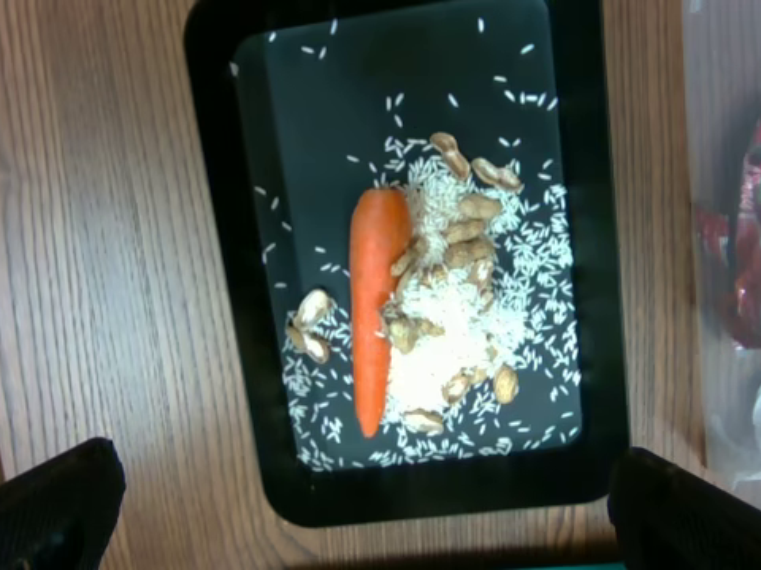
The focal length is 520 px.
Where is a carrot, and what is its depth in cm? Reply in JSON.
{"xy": [382, 222], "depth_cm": 25.4}
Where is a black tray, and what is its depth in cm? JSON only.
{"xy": [558, 475], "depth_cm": 28.9}
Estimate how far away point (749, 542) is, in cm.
6.3
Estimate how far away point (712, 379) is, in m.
0.285
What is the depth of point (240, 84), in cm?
27.3
